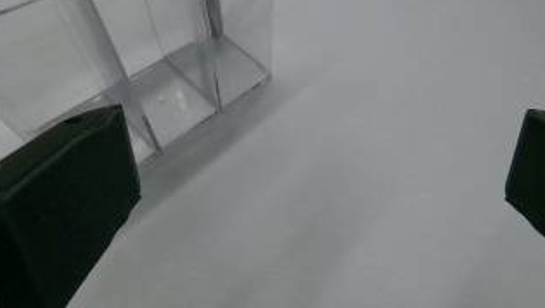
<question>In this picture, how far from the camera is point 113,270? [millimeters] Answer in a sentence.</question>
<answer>Along the camera's viewing axis, point 113,270 is 174 mm out.</answer>
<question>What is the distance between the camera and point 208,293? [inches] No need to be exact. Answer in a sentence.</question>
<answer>From the lens, point 208,293 is about 7 in away.</answer>
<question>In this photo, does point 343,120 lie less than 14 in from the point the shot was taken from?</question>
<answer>yes</answer>
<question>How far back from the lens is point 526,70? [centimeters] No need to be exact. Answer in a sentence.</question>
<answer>The range from the camera to point 526,70 is 24 cm.</answer>
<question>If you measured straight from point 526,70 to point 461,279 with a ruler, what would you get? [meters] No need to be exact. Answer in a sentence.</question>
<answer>Measured in 3D, the distance from point 526,70 to point 461,279 is 0.16 m.</answer>
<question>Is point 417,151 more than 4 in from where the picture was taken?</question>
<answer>yes</answer>
